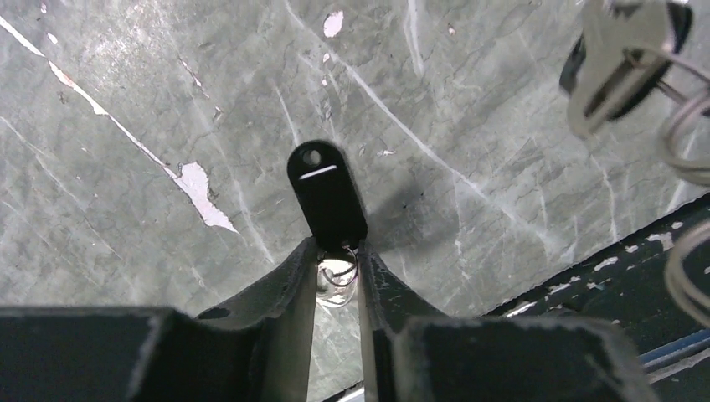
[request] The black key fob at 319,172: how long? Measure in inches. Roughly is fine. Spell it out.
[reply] Two inches.
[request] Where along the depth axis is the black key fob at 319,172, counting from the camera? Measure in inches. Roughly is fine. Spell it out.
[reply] Five inches.
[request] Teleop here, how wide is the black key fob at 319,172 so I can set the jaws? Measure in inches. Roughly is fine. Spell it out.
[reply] One inch.
